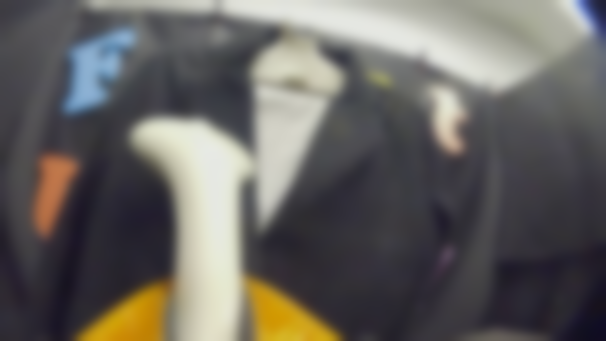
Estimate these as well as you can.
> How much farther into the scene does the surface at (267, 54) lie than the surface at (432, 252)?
2.1 inches
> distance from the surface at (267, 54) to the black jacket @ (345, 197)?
8.9 inches
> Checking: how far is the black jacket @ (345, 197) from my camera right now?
10.3 inches
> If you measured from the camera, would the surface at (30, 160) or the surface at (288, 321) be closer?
The surface at (288, 321)
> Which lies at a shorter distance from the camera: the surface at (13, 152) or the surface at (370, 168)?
The surface at (370, 168)
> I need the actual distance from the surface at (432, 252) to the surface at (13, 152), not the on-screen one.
39.0 inches
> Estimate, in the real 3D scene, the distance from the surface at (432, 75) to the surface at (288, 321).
46.5 inches
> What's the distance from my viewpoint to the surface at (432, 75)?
39.6 inches
